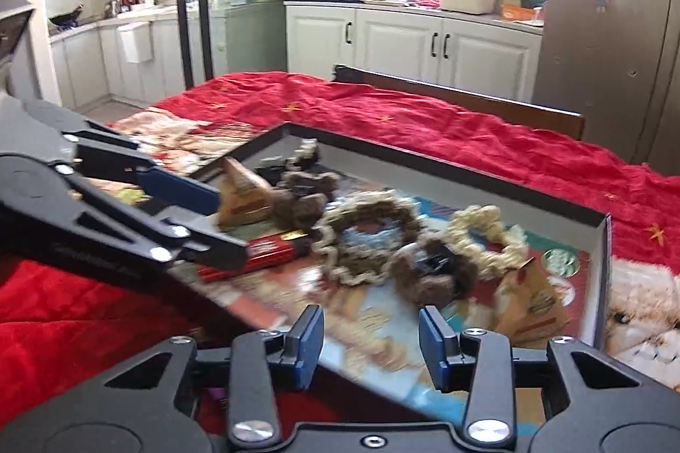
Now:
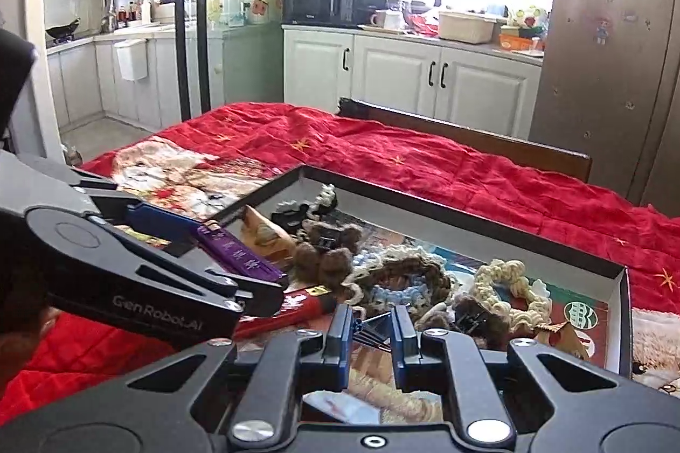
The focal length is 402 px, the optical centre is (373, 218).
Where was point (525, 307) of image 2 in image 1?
[499, 251]
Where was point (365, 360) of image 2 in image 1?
[335, 299]
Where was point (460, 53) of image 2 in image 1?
[462, 24]
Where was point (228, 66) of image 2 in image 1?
[231, 44]
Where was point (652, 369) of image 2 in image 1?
[636, 321]
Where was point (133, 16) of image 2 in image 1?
[136, 0]
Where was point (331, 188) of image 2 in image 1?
[312, 141]
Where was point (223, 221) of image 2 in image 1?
[207, 175]
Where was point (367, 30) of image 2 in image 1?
[369, 4]
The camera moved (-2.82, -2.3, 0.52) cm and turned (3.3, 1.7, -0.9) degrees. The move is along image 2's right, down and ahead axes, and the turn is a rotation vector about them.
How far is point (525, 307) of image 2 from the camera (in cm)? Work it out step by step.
In image 1: (499, 251)
Lens distortion: too large to triangulate
Estimated depth ≈ 28.0 cm
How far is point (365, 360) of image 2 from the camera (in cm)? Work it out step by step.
In image 1: (335, 299)
Lens distortion: small
Without the rotation = (335, 299) rotated by (-3.3, -1.7, 0.9) degrees = (321, 323)
Shift in x = 321 − 365 = -44 px
Pixels from centre = 321 − 373 = -52 px
Depth = (focal length × move right − pixels from centre × move ahead) / shift = (402 × (-2.82) − (-52) × 0.52) / (-44) = (-1133.64 − (-27.04)) / (-44) = -1106.6 / (-44) = 25.1 cm
